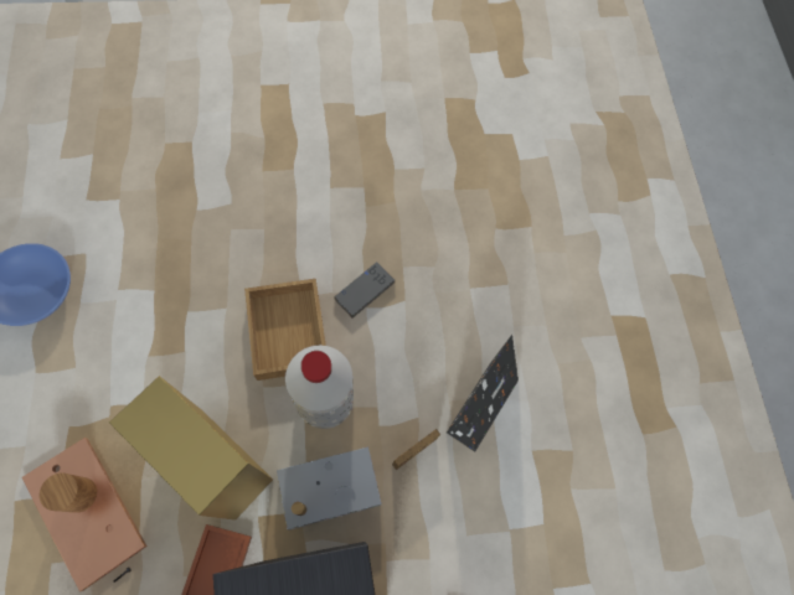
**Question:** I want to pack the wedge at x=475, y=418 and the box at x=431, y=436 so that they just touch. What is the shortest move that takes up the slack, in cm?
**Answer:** 1.5

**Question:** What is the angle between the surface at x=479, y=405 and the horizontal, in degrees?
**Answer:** 71

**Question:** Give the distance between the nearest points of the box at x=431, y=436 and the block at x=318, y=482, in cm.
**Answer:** 2.4

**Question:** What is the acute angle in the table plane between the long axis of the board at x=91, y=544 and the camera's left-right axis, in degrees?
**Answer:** 54

